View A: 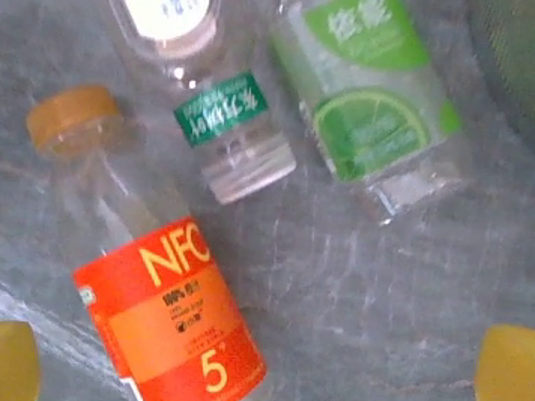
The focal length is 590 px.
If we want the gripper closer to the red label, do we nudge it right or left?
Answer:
left
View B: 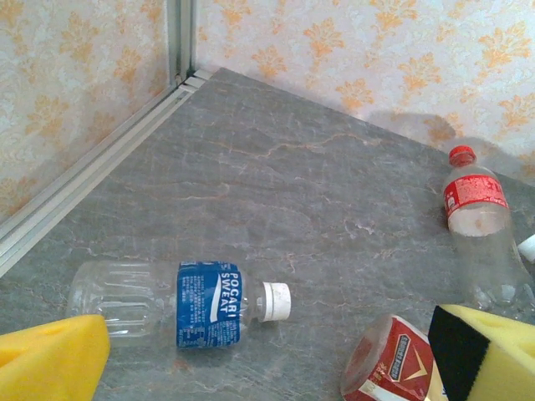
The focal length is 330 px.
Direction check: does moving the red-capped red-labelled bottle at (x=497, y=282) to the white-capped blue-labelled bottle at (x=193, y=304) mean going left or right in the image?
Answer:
left
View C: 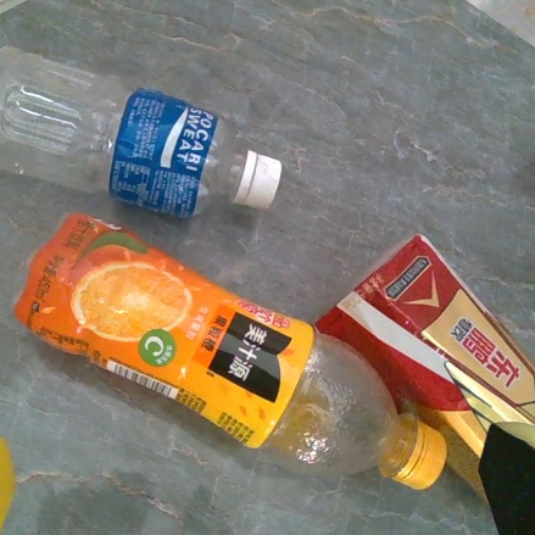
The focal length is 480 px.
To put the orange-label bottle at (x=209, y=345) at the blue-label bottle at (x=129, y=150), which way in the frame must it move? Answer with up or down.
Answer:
up
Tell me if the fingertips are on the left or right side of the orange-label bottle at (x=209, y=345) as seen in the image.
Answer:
right
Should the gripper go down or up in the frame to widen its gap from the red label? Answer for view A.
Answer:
up
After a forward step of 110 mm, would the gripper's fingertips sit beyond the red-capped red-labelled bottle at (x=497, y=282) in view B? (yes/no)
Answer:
no
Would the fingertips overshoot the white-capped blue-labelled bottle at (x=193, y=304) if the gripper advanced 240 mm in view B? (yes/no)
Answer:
yes
